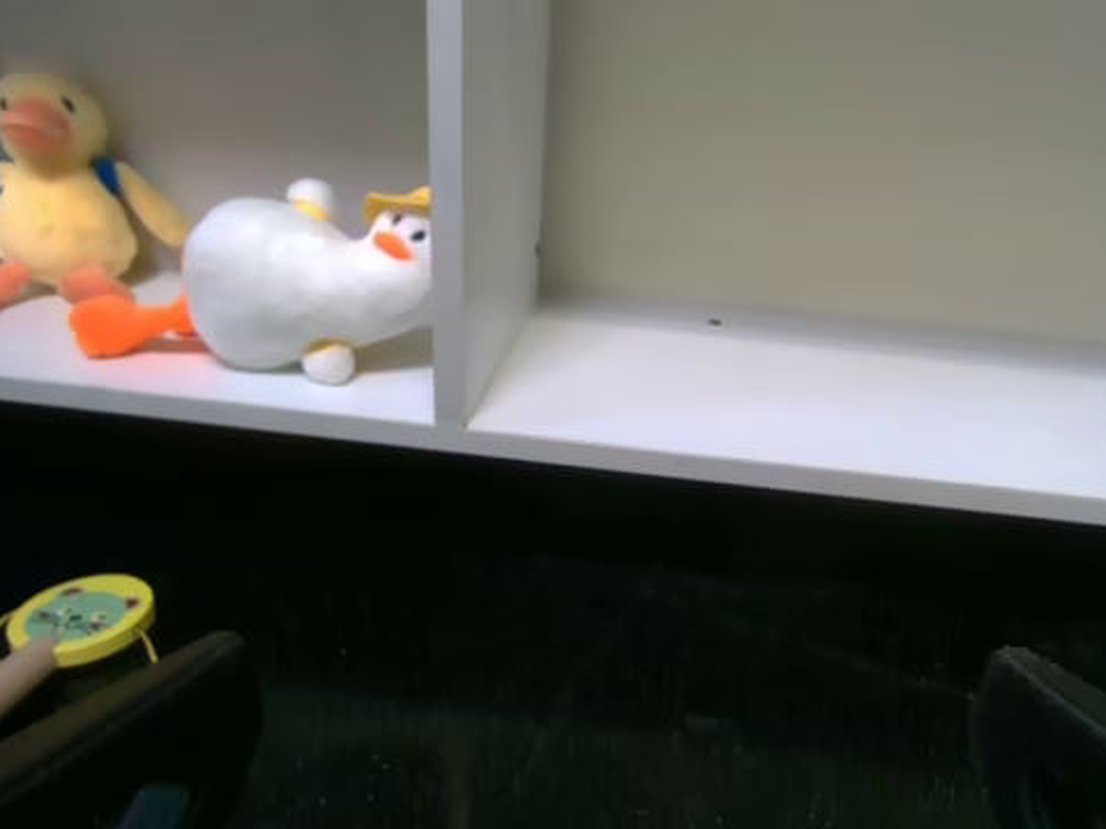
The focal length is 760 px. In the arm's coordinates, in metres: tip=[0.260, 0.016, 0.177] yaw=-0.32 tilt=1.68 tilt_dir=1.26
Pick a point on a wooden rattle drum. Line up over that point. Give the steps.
Wooden rattle drum: at (86, 618)
Spot straight below the gripper: below the image
Gap right in the image ≈ -0.216 m
Gap up in the image ≈ 0.137 m
Image right, in the arm's axes = (cos(yaw), sin(yaw)) = (cos(-0.32), sin(-0.32)) = (0.949, -0.315)
Image up, in the arm's axes = (-sin(yaw), cos(yaw)) = (0.315, 0.949)
Move = gap right × image right + gap up × image up = -0.216 × (0.949, -0.315) + 0.137 × (0.315, 0.949) = (-0.162, 0.198) m
Goal = tip + move = (0.260, 0.016) + (-0.162, 0.198) = (0.098, 0.214) m
Length of the move = √((-0.162)² + 0.198²) = 0.256 m
Already lined up (within 0.02 m)? 0.256 ≥ 0.02, so no
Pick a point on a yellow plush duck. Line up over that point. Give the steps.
Yellow plush duck: at (56, 187)
Spot straight below the gripper: below the image
Gap right in the image ≈ -0.311 m
Gap up in the image ≈ 0.298 m
Image right, in the arm's axes = (cos(yaw), sin(yaw)) = (cos(-0.32), sin(-0.32)) = (0.949, -0.315)
Image up, in the arm's axes = (-sin(yaw), cos(yaw)) = (0.315, 0.949)
Move = gap right × image right + gap up × image up = -0.311 × (0.949, -0.315) + 0.298 × (0.315, 0.949) = (-0.201, 0.381) m
Goal = tip + move = (0.260, 0.016) + (-0.201, 0.381) = (0.059, 0.397) m
Length of the move = √((-0.201)² + 0.381²) = 0.431 m
Already lined up (within 0.02 m)? 0.431 ≥ 0.02, so no
